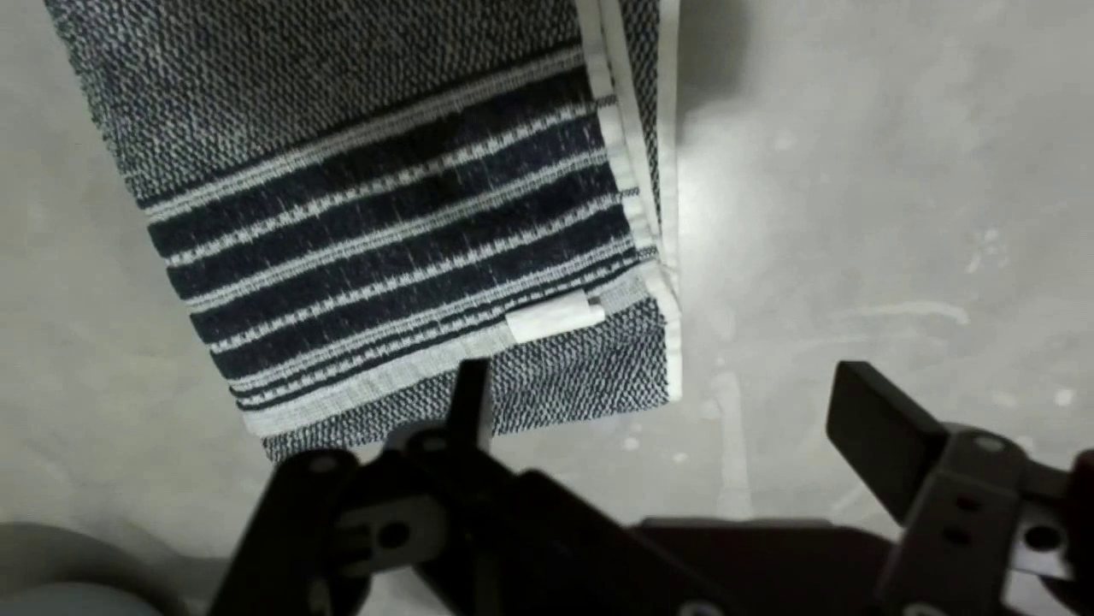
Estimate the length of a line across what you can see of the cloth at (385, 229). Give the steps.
Physical size ~ 21.4 cm
Edges: (148, 231), (676, 227)
Size in the image = sqrt((676 - 148)**2 + (231 - 227)**2) = 528 px
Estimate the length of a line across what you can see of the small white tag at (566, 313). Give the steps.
Physical size ~ 3.7 cm
Edges: (511, 331), (597, 304)
Size in the image = sqrt((597 - 511)**2 + (331 - 304)**2) = 90 px
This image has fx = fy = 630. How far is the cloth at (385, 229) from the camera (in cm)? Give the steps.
Distance = focal length * physical size / size in the image = 630 * 21.4 / 528 = 25.5 cm
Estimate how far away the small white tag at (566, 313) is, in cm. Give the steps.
Distance = focal length * physical size / size in the image = 630 * 3.7 / 90 = 25.9 cm
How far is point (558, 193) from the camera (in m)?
0.24
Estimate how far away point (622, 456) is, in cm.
34.7
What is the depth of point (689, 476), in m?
0.35
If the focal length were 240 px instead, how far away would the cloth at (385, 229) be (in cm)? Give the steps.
Distance = focal length * physical size / size in the image = 240 * 21.4 / 528 = 9.7 cm
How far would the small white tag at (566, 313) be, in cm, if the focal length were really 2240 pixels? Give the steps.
Distance = focal length * physical size / size in the image = 2240 * 3.7 / 90 = 92.1 cm
